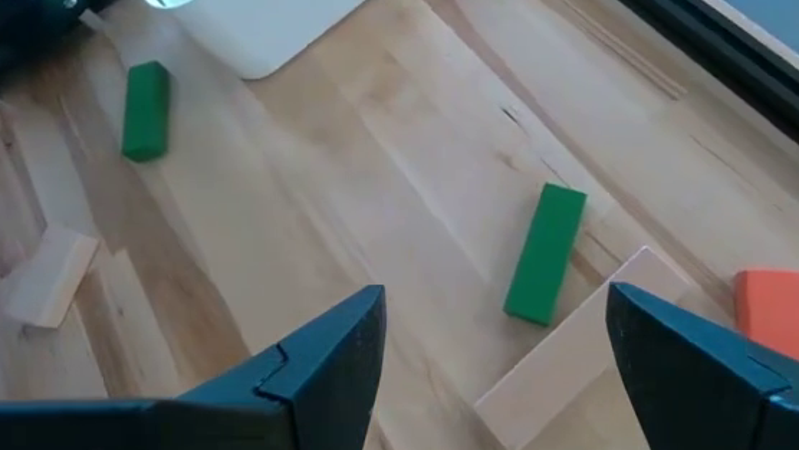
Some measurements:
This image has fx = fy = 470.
If this image were split down the middle into two tiles, which tile would hold the part of the white bin at (x=255, y=7), left or right? Answer: Left.
Which way should the white bin at (x=255, y=7) slide to reach the nearer side edge of the photo, right or left? Answer: Left.
